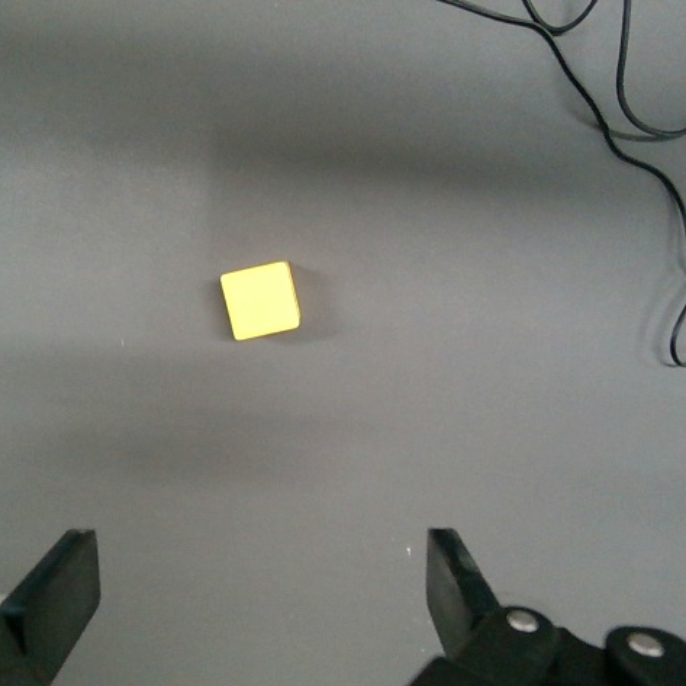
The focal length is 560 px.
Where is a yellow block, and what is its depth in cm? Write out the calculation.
Pixel: (260, 293)
Edge pixels: (227, 307), (294, 293)
Span in pixels = sqrt((294 - 227)^2 + (307 - 293)^2) = 68 px
Actual span: about 5.0 cm
Distance from the camera = focal length * actual span / span in pixels = 560 * 5.0 / 68 = 41.2 cm
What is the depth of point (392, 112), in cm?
43.9
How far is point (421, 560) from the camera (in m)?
0.500
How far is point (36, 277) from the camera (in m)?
0.468
